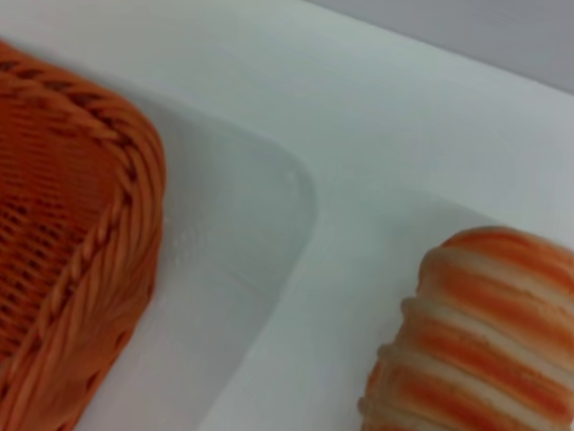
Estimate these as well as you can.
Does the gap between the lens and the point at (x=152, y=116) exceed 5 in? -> Yes
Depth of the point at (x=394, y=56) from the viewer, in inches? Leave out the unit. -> 11.2
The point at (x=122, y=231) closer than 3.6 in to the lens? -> No
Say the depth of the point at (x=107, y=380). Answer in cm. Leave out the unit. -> 25.2
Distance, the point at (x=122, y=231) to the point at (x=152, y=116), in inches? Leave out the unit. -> 5.5
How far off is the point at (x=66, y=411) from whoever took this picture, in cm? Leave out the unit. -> 22.2
